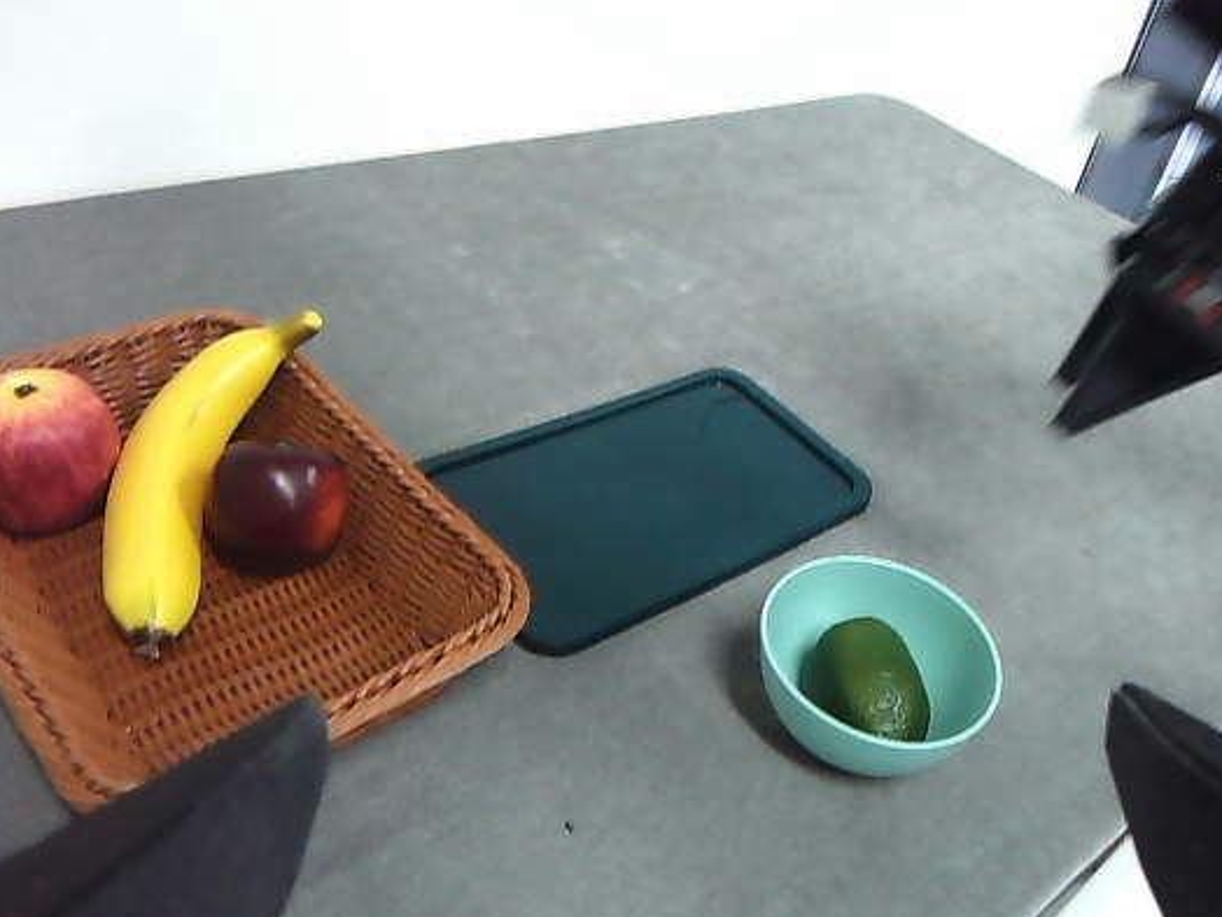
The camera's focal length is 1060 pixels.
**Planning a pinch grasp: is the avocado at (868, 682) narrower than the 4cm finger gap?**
no

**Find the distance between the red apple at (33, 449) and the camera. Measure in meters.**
approx. 0.488m

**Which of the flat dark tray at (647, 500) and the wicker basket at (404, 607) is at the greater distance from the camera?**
the flat dark tray

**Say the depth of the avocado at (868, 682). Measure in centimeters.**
approx. 51.0cm

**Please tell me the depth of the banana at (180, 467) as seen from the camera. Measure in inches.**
approx. 20.5in

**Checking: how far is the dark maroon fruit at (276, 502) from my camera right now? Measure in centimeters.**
approx. 50.0cm

